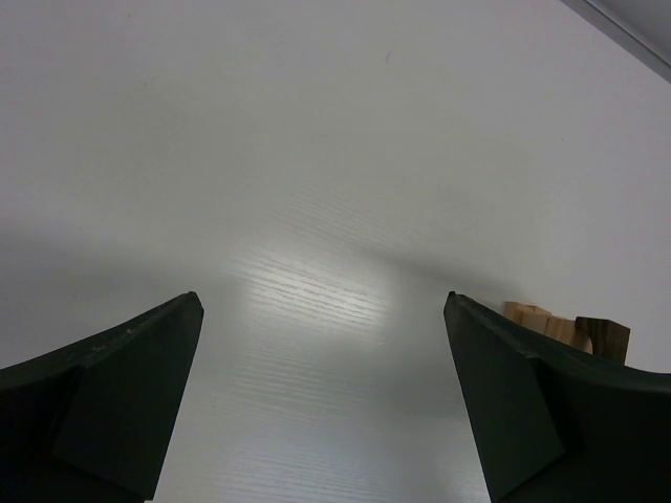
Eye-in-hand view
If I'm looking through this camera, how far away is point x=264, y=440?
Answer: Around 0.320 metres.
Is point x=239, y=322 less than 0.17 metres away from where the picture was taken? True or false?
Answer: False.
What's the camera's distance to point x=351, y=330?
Answer: Around 0.353 metres.
Which one is deeper in the image, point x=98, y=323 or point x=155, y=337?
Answer: Point x=98, y=323.
So which is further, point x=364, y=342 or point x=126, y=239?
Answer: Point x=364, y=342.
